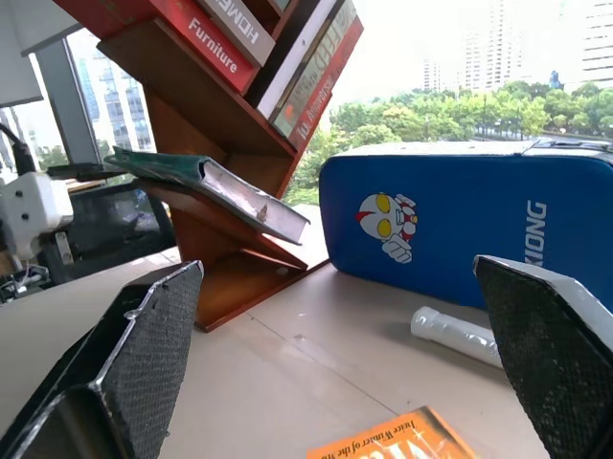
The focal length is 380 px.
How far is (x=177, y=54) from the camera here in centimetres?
42.4

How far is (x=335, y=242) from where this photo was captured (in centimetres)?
55.1

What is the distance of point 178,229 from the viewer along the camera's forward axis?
23.79 inches

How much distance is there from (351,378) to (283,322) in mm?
129

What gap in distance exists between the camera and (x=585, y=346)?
0.201 feet

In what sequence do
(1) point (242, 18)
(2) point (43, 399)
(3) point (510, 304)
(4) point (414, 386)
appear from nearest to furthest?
(2) point (43, 399), (3) point (510, 304), (4) point (414, 386), (1) point (242, 18)

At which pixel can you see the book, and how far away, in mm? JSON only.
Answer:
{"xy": [206, 182], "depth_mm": 358}

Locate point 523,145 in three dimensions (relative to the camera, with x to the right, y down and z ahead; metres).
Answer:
(0.234, -0.089, 0.397)

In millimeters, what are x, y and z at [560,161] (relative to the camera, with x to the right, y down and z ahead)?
(235, -63, 340)

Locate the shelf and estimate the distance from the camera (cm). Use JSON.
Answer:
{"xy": [220, 86], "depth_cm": 45.0}

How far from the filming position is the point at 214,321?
473 millimetres

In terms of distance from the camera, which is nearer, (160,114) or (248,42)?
(248,42)

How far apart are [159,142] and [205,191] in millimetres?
236

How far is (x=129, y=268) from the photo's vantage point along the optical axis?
714 mm

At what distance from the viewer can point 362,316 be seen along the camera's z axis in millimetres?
453

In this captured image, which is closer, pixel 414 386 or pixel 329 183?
pixel 414 386

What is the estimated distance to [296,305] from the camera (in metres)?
0.498

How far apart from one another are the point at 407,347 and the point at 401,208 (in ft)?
0.543

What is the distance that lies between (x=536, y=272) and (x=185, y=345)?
0.264ft
